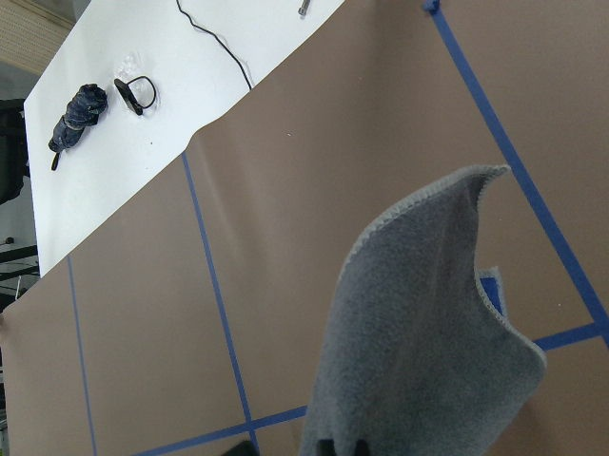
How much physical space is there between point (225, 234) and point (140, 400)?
0.323m

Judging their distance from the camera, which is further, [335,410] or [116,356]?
[116,356]

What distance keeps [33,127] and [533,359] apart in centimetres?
149.9

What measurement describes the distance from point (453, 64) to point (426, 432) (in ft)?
1.106

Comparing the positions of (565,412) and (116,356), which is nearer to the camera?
(565,412)

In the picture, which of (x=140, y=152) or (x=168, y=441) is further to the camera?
(x=140, y=152)

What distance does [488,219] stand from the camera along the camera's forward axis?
0.385 metres

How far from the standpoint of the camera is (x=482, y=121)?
0.395 m

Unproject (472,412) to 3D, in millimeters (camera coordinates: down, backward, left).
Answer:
(93, -220, -83)

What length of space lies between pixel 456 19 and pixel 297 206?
0.834 feet

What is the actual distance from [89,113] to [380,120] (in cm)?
84.7

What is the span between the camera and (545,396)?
0.348m

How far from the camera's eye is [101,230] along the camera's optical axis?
81.2 cm

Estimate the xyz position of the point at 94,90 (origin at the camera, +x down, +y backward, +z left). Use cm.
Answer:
(-31.9, -102.9, 49.4)

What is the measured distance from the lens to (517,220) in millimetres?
371

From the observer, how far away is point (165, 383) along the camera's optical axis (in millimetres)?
661

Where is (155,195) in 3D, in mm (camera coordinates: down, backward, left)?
(-51, -712, 243)

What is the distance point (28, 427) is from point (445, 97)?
3.526ft

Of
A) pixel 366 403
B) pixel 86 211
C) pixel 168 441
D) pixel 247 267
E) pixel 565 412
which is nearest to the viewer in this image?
pixel 366 403

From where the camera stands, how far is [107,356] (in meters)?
0.769

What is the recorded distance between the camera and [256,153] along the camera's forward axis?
0.574m

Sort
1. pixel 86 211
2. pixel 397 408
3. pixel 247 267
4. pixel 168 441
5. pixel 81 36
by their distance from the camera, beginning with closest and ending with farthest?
1. pixel 397 408
2. pixel 247 267
3. pixel 168 441
4. pixel 86 211
5. pixel 81 36

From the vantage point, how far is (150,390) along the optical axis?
682 mm
